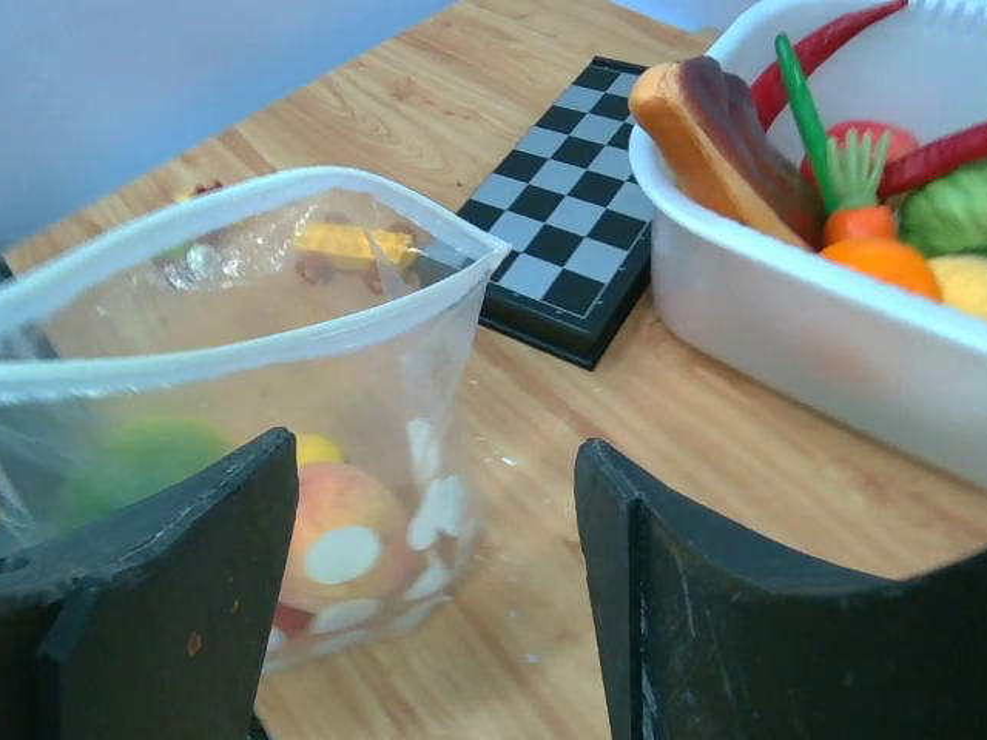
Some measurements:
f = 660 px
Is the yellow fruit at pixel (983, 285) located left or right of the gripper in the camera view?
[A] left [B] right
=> [B]
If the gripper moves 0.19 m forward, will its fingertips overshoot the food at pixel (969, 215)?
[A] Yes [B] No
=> [B]
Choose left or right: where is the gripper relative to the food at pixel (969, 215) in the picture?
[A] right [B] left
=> [B]
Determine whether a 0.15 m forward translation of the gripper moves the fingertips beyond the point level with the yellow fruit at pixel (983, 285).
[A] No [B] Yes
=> [A]
